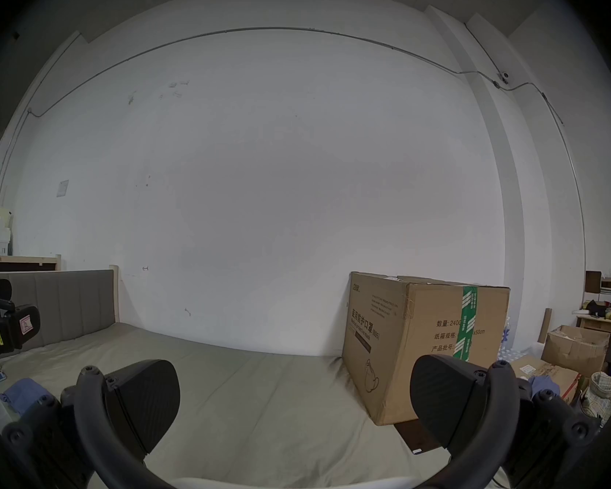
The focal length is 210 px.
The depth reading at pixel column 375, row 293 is 76.8 centimeters.
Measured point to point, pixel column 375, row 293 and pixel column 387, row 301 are 11.1 centimeters apart.
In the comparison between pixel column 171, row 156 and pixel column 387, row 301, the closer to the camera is pixel column 387, row 301.
